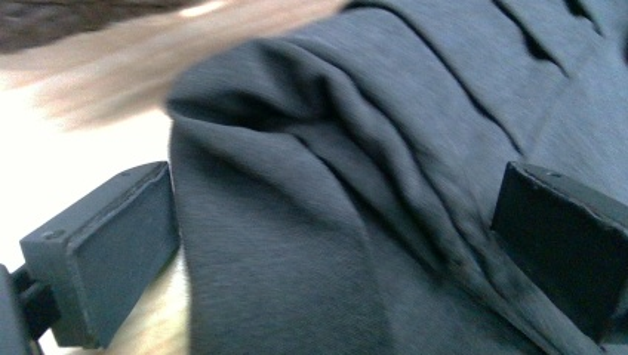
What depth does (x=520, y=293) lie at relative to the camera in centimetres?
9.7

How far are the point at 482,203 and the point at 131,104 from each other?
0.392 ft

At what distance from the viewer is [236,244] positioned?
0.279ft

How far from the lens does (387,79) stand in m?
0.111

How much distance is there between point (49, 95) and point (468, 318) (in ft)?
0.477

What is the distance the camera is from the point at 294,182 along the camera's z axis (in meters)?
0.093

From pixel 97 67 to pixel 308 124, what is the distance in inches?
2.90

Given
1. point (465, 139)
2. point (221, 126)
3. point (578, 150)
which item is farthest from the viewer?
point (578, 150)

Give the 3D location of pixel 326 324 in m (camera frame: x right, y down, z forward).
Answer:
(0.003, 0.039, 0.084)

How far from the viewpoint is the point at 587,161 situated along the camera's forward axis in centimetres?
14.6

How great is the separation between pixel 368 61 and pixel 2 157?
11.4cm

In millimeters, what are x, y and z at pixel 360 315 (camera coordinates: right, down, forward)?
(13, 37, 87)

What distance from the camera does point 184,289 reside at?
8.2 centimetres

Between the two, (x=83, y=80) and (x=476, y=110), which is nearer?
(x=83, y=80)

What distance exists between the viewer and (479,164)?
11.4cm

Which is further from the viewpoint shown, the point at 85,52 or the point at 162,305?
the point at 85,52

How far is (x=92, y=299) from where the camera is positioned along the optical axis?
0.058m

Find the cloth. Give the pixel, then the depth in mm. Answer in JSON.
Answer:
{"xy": [333, 184], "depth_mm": 97}
